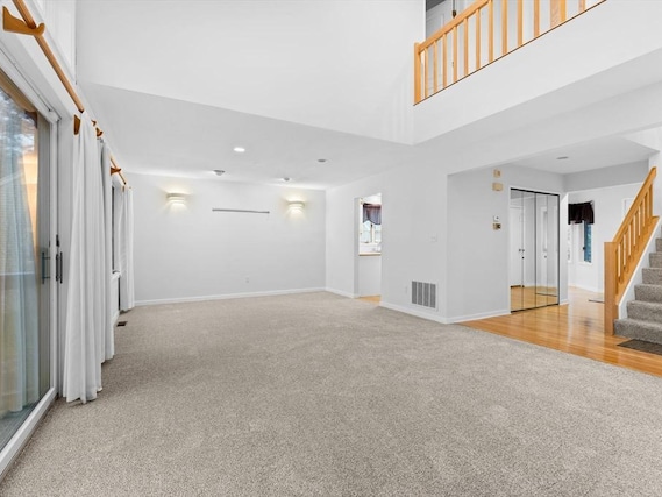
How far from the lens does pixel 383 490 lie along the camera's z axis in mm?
1482

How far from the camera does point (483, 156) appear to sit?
4.14 m

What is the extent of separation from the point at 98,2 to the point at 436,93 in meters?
3.43

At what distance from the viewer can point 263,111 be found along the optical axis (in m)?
3.47

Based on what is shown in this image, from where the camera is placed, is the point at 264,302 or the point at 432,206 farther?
the point at 264,302

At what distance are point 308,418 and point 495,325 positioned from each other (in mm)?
3408

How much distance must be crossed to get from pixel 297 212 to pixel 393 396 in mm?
5568

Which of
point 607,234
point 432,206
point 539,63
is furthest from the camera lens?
point 607,234

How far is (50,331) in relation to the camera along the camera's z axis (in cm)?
236

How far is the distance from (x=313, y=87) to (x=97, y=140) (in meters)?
2.18

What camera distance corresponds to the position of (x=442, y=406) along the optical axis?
7.35ft

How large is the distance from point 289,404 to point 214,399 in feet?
1.78

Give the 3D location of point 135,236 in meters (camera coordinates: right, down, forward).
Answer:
(-3.54, -0.21, 6.07)

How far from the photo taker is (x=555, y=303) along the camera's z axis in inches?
240

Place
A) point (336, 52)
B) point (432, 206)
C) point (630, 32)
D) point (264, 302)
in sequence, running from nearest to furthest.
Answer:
point (630, 32), point (336, 52), point (432, 206), point (264, 302)

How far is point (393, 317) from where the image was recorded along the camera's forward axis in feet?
16.6

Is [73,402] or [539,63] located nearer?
[73,402]

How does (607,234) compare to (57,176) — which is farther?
(607,234)

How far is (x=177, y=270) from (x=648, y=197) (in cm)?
775

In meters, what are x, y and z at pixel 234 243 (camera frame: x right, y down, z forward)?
(-1.99, -0.10, 6.90)

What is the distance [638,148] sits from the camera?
15.2ft

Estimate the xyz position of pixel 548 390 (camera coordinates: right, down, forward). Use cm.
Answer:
(163, 106, 249)

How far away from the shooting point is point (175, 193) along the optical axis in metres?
6.33
